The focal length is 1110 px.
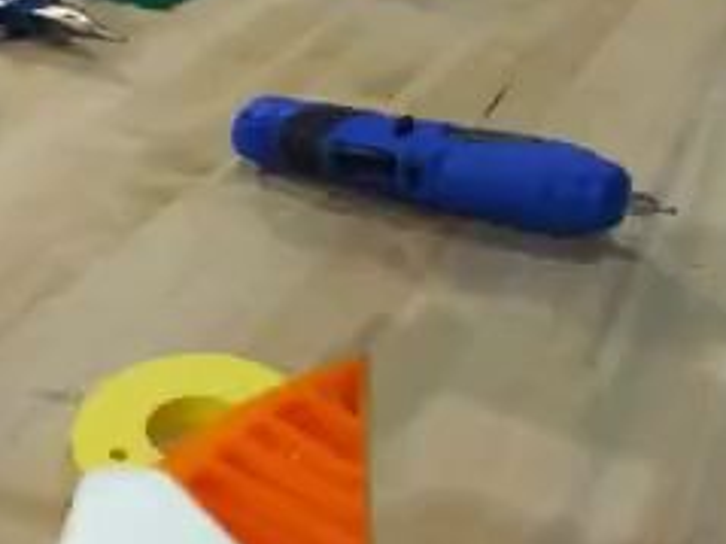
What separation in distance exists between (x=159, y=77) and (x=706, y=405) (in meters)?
0.404

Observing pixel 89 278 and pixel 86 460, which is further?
pixel 89 278

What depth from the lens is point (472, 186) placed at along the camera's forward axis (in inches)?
21.76

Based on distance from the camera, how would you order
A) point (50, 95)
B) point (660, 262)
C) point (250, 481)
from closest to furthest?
point (250, 481) < point (660, 262) < point (50, 95)

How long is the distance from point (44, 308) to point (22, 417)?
2.95 inches

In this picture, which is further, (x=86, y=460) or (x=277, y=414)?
(x=86, y=460)

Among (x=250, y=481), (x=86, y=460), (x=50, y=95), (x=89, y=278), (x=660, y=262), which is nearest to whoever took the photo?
(x=250, y=481)

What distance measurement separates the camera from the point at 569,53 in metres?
0.778

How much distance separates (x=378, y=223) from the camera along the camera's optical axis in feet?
1.858

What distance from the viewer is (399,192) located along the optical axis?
1.872 ft

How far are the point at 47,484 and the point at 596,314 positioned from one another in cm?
25.6

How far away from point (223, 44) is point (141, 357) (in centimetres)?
34.7

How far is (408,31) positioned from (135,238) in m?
0.333

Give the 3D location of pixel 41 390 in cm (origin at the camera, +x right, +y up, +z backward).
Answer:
(-12.8, -4.7, -43.7)

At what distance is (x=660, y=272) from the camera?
545 mm

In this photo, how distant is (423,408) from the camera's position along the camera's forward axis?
0.444 metres

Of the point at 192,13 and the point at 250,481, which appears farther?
the point at 192,13

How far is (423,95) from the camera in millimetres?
702

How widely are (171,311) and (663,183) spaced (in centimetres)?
29.5

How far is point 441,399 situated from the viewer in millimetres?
450

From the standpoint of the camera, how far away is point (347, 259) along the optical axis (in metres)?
0.534

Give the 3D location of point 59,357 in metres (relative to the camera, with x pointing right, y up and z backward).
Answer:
(-0.126, -0.035, -0.457)

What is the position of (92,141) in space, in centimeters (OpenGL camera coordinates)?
(-15.0, 7.2, -62.0)
